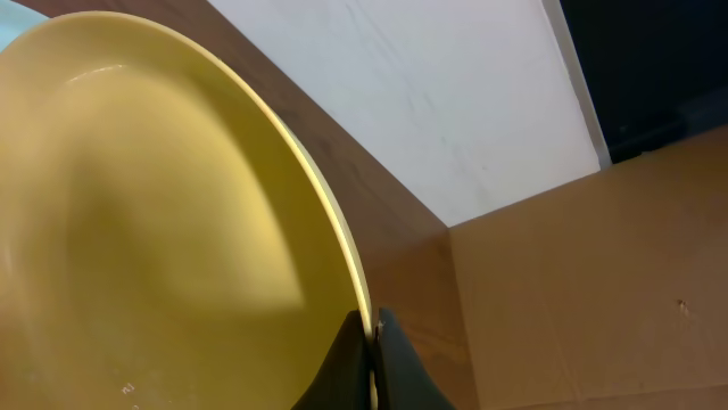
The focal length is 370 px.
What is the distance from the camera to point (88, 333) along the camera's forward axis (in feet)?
0.454

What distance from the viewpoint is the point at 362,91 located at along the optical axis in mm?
629

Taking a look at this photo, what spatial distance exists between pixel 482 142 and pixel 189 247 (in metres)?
0.674

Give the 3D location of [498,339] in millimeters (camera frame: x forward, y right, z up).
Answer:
(663, 249, -246)

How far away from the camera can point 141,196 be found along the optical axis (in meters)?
0.129

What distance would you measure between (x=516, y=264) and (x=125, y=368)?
698mm

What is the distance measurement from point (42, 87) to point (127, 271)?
69mm

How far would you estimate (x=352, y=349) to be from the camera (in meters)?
0.072

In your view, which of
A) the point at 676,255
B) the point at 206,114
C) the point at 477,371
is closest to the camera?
the point at 206,114

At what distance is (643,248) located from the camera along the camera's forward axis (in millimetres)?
570

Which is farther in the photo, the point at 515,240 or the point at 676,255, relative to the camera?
the point at 515,240

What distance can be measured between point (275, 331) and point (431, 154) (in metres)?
0.665

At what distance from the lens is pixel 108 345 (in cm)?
13.8

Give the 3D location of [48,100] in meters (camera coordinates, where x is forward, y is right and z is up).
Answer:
(0.126, -0.108, 0.035)

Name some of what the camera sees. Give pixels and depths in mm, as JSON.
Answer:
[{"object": "yellow plate", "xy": [148, 227], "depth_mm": 131}]

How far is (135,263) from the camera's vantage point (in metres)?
0.134

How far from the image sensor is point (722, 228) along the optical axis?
0.517 meters

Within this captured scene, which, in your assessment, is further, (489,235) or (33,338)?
(489,235)
